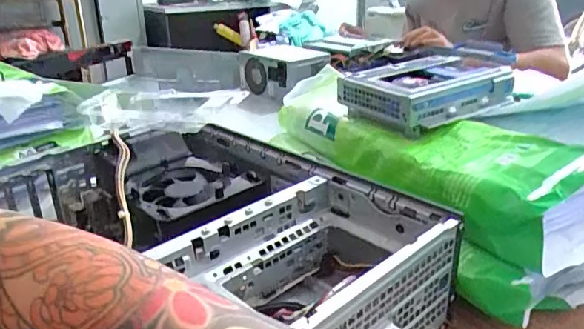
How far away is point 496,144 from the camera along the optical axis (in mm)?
448

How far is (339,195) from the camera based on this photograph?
0.438 metres

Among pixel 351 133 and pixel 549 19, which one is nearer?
pixel 351 133

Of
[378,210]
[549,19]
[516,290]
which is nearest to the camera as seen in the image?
[516,290]

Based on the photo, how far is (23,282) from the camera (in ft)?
0.765

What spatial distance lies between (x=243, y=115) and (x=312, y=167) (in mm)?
550

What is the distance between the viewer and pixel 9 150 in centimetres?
61.9

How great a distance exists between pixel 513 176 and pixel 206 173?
0.968ft

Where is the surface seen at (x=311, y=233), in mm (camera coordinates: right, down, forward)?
(17, 58, 423)

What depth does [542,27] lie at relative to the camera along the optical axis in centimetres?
125.9

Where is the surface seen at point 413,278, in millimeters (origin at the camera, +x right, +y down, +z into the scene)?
(81, 76, 330)

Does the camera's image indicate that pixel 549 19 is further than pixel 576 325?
Yes

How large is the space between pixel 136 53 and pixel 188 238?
126.7cm

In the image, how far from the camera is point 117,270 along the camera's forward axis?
0.761 ft

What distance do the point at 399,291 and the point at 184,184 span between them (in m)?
0.257

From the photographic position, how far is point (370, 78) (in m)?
0.568

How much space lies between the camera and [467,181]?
407 mm

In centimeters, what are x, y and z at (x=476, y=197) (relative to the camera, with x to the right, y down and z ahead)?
(14.7, 2.6, 39.7)

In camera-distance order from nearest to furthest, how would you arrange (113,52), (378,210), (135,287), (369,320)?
(135,287)
(369,320)
(378,210)
(113,52)

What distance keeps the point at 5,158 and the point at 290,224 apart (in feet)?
1.308

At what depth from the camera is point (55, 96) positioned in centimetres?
63.4

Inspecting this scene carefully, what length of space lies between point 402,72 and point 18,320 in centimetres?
47.2
